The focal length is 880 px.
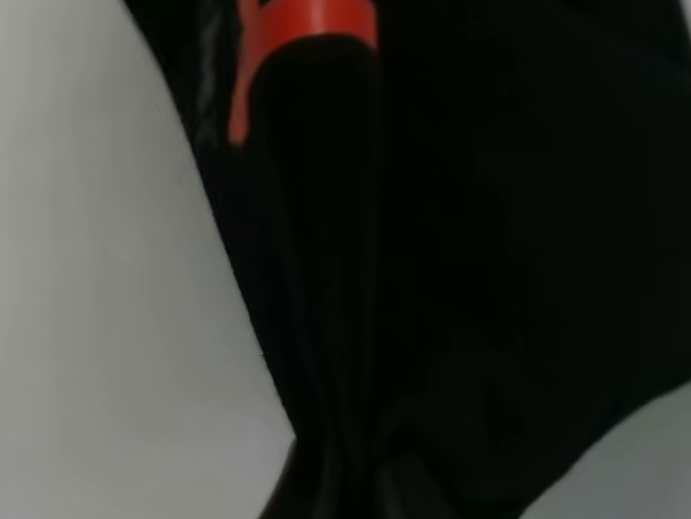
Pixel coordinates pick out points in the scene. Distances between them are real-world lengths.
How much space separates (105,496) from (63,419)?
0.108 ft

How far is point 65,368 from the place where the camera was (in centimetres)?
32.5

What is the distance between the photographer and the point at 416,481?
10.2cm

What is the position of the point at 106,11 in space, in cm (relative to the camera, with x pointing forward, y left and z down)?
(30.2, 8.2, -8.5)

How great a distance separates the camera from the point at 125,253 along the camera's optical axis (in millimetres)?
318

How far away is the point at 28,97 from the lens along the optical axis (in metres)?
0.308

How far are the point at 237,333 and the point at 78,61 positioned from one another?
0.111m

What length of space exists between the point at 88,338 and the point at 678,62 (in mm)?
230

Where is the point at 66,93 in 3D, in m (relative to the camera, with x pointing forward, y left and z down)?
(0.306, 0.097, -0.058)

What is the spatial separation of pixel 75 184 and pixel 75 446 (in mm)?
98

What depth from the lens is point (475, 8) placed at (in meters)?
0.303

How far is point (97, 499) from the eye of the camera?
333 mm

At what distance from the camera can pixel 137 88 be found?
0.307 metres

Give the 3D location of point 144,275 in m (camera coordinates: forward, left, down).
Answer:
(0.320, 0.073, 0.006)

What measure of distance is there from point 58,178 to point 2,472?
11.2 centimetres

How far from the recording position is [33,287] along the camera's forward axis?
1.046ft

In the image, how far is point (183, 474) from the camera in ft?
1.095

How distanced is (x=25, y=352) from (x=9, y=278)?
2.8 centimetres
